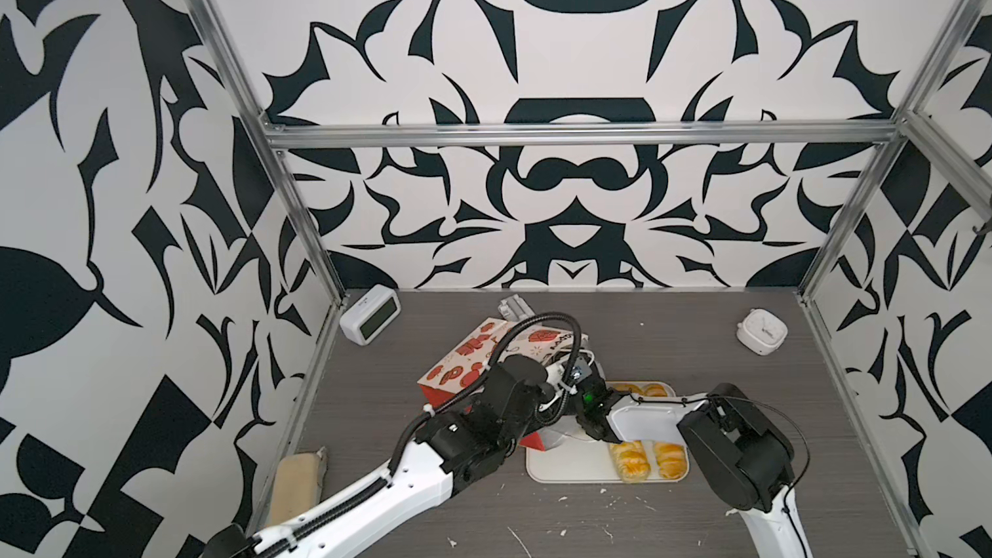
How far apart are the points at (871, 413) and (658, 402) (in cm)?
63.6
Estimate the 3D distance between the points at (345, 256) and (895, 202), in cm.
120.8
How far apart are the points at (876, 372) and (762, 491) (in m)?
0.649
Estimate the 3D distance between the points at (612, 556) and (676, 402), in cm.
34.5
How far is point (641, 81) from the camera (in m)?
0.892
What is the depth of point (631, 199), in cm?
108.6
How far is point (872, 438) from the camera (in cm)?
103.0
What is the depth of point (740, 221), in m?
1.144
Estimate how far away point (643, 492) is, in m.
0.906
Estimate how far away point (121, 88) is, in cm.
70.3
